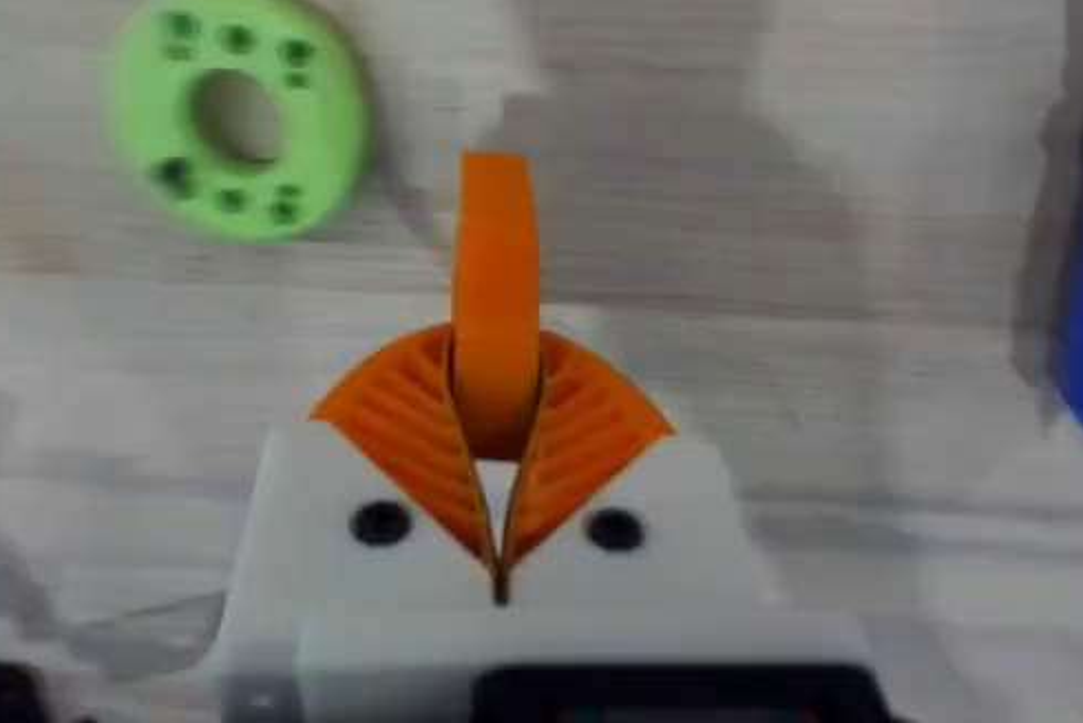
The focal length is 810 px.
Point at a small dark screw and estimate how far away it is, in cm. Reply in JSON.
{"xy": [617, 538], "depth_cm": 13.1}
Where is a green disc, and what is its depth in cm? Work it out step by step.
Pixel: (215, 27)
Edges: (109, 111), (367, 111)
Size in pixels = 367 − 109 = 258 px
Actual size ≈ 9.2 cm
Depth = focal length × actual size ÷ size in pixels = 810 × 9.2 ÷ 258 = 28.9 cm
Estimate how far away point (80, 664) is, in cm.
44.8
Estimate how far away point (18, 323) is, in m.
0.352
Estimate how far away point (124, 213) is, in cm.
32.3
